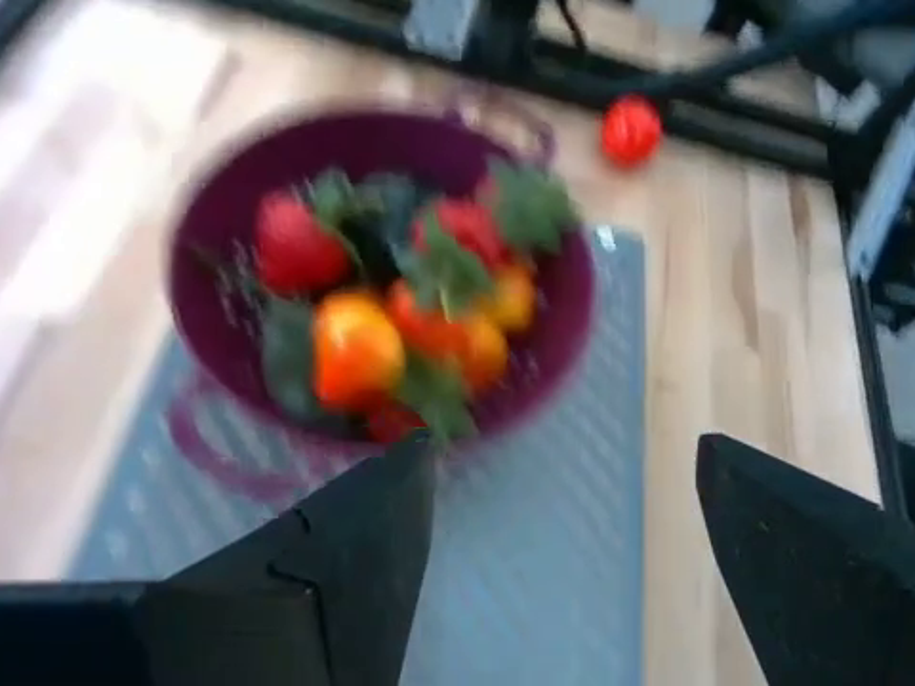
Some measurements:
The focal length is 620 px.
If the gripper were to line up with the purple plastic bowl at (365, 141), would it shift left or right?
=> Left
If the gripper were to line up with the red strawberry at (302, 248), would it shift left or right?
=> Left
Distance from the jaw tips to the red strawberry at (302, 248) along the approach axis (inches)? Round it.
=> 5 in
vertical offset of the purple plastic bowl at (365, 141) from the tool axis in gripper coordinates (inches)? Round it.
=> Up by 2 in
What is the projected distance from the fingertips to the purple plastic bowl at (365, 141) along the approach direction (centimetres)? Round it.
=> 18 cm
